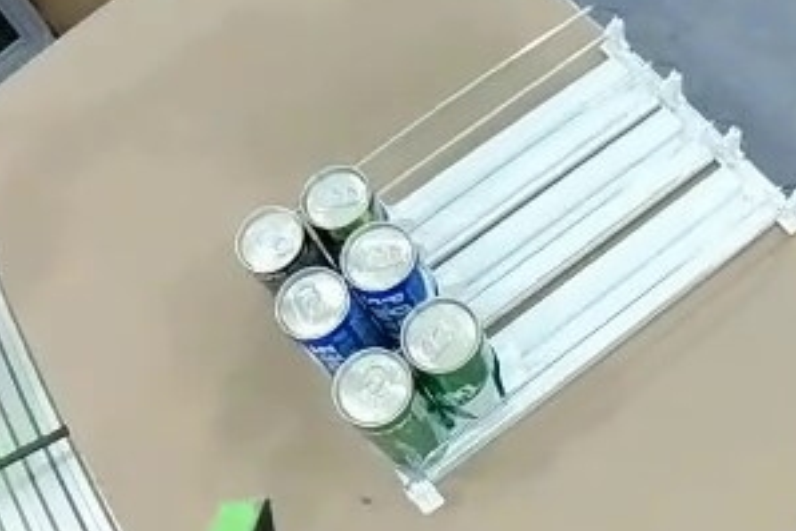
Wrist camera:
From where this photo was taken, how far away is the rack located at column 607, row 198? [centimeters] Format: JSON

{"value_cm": 78.4}

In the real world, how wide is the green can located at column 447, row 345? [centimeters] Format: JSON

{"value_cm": 4.9}

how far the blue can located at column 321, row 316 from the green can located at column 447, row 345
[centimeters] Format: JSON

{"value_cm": 8.8}

